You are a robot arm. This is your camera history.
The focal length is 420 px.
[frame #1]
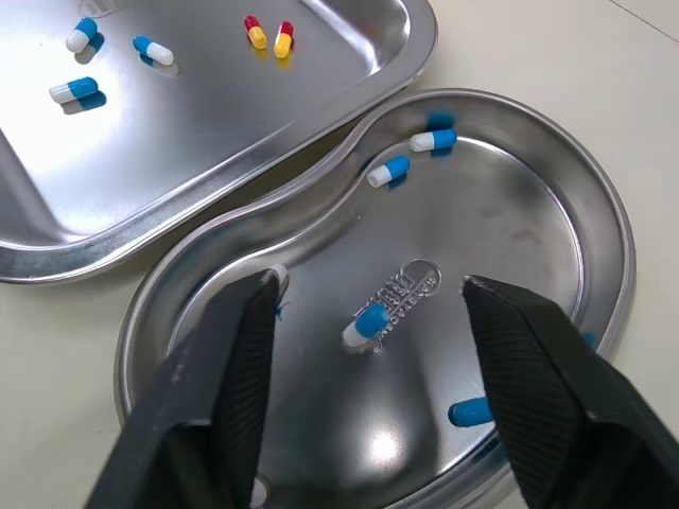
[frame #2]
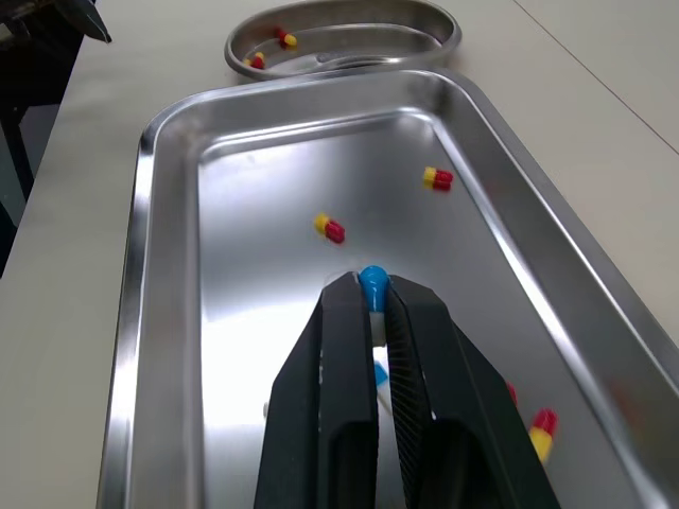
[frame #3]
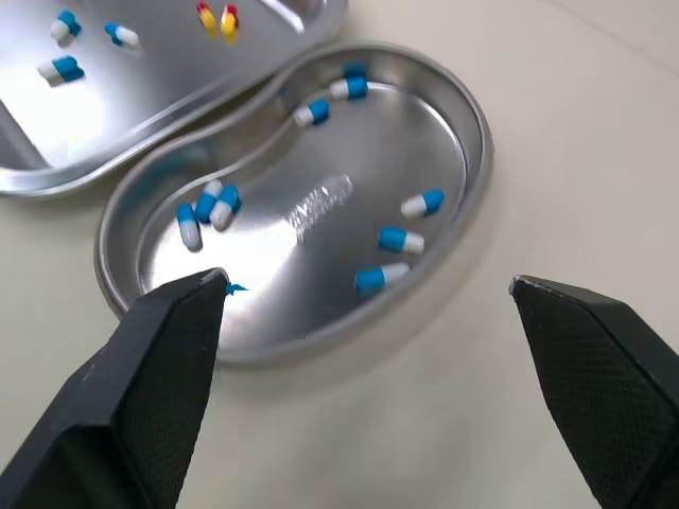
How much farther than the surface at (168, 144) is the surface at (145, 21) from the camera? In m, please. ~0.075 m
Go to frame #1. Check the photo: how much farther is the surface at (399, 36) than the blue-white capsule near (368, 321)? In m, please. ~0.042 m
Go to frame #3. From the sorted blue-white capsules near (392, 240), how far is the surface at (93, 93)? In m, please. ~0.186 m
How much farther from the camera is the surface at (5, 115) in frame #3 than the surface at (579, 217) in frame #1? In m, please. 0.060 m
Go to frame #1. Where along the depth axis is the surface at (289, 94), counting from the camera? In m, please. ~0.195 m
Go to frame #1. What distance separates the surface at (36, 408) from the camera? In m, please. ~0.133 m
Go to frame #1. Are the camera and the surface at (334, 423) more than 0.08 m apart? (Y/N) Y
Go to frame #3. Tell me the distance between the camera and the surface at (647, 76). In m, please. ~0.235 m
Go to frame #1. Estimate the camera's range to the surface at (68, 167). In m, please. ~0.175 m
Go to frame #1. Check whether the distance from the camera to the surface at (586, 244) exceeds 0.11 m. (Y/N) Y
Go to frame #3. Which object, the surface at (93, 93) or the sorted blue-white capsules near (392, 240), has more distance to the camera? The surface at (93, 93)
